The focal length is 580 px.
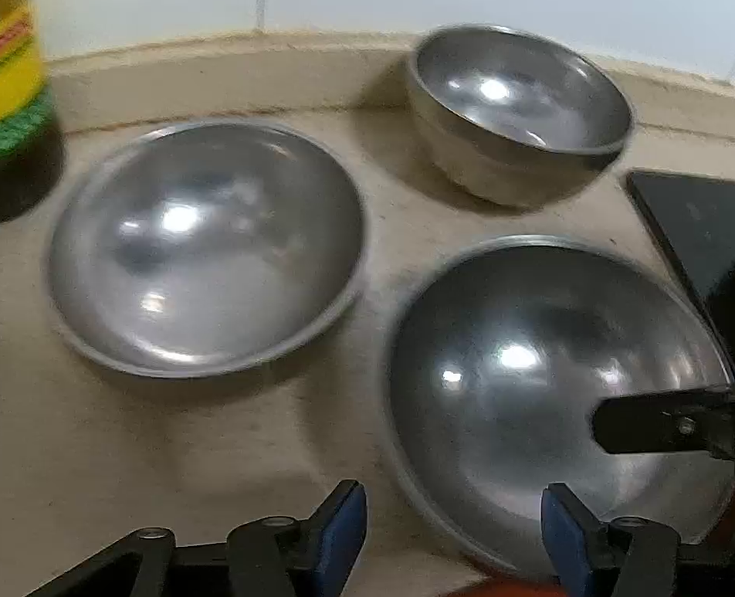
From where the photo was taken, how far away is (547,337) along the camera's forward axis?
16.5cm

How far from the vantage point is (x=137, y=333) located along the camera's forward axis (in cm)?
19.2

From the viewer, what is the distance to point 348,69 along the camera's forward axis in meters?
0.30

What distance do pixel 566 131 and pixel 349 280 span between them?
172 millimetres

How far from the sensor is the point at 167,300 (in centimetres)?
20.4

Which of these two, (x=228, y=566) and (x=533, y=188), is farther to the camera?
(x=533, y=188)

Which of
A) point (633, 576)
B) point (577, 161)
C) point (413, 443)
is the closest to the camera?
point (633, 576)

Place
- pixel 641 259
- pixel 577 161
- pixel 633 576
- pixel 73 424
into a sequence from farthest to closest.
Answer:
pixel 641 259
pixel 577 161
pixel 73 424
pixel 633 576

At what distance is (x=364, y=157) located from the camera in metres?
0.29

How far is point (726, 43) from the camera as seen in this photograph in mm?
313

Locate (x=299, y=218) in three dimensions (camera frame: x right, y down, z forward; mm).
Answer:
(-26, -30, 216)

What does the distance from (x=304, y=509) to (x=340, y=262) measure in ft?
0.28

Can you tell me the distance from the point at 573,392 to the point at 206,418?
0.12 meters

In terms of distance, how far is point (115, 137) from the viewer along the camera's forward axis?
28.9 centimetres

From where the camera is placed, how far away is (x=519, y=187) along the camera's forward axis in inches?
9.78

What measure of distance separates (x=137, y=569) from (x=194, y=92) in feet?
0.87

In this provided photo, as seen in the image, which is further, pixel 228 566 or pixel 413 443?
pixel 413 443

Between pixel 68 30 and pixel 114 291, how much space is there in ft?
0.55

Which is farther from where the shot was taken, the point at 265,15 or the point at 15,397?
the point at 265,15

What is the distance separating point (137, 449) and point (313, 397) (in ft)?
0.22

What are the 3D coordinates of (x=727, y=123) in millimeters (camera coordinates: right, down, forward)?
(261, -140, 357)

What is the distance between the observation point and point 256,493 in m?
0.18

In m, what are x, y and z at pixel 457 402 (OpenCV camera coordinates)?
(0.025, 0.029, 0.156)
